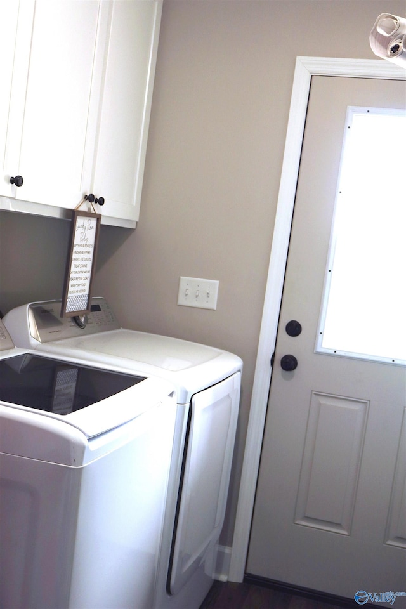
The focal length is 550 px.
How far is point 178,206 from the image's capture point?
7.52 ft

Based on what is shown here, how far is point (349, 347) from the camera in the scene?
2.16 meters

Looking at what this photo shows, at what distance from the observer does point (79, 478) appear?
1103mm

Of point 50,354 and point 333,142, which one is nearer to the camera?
point 50,354

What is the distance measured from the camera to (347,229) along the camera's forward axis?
2143 millimetres

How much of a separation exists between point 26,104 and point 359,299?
54.1 inches

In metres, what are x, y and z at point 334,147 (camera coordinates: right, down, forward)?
(0.51, -0.60, 2.12)

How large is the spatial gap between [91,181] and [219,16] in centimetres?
92

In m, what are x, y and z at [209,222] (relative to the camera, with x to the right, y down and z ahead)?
(0.02, -0.34, 2.27)

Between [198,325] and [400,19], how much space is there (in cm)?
136

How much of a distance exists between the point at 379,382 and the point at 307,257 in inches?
21.9

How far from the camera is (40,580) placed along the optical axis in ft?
3.67

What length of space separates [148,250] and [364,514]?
1.37 m

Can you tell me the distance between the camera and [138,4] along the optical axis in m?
2.01

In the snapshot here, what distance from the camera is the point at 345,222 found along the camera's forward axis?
84.4 inches

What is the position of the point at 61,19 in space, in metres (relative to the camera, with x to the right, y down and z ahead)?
(-0.40, -0.80, 1.56)

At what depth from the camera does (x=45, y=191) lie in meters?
1.61

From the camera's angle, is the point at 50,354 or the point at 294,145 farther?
the point at 294,145

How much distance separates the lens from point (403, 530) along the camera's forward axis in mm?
2141

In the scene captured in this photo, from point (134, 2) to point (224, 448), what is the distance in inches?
64.2
